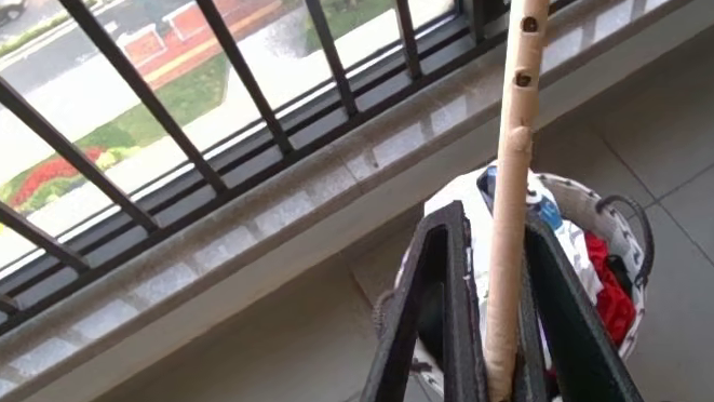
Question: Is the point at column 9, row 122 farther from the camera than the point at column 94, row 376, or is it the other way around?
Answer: the point at column 94, row 376

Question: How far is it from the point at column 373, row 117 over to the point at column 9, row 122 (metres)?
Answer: about 0.54 m

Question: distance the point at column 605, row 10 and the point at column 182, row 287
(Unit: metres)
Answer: about 0.88 m

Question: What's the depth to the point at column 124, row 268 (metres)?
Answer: about 1.20 m

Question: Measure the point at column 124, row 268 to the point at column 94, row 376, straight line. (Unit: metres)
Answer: about 0.22 m

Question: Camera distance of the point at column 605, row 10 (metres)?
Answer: about 1.25 m

